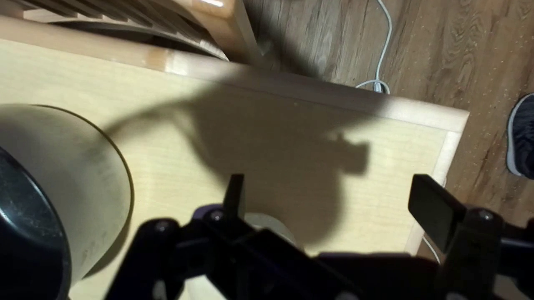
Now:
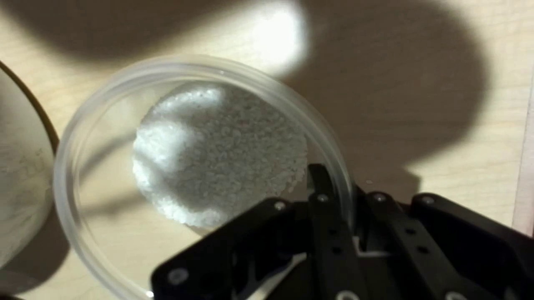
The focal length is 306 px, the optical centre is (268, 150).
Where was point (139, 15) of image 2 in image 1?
[208, 152]
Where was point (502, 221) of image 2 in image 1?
out of view
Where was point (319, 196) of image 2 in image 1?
on the gripper
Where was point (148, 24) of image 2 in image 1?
[211, 158]
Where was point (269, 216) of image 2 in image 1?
on the gripper
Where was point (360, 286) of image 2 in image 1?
on the gripper
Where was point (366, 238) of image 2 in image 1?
on the gripper
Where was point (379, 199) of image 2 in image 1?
on the gripper
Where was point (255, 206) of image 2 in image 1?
on the gripper
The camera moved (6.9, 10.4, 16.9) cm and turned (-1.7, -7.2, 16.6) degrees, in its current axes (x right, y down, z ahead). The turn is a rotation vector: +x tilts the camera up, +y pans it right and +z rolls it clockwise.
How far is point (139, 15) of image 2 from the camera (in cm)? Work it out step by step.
Same point in image 1: (208, 152)
Lens distortion: small
Corrected for the turn = (208, 152) rotated by (1.7, 7.2, -16.6) degrees = (248, 154)
Shift in y = 154 - 15 = 139 px
Pixels from centre = 154 - 150 = 4 px
Depth = (focal length × move down - pixels from centre × move ahead) / shift = (306 × 10.4 - 4 × 16.9) / 139 = (3182.4 - 67.6) / 139 = 3114.8 / 139 = 22.4 cm
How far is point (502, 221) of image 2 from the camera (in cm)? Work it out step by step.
Same point in image 1: out of view, so can't triangulate
Depth ≈ 25.4 cm
